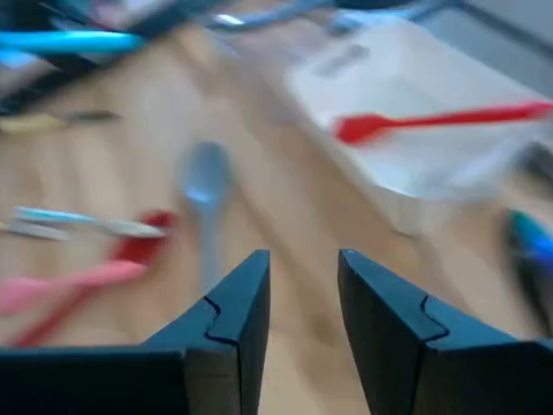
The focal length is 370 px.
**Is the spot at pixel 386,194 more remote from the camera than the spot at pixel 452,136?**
No.

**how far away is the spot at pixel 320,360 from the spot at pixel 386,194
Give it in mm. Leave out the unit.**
145

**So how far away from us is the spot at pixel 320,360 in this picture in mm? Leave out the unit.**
306

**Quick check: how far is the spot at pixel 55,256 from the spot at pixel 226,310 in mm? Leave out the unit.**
440

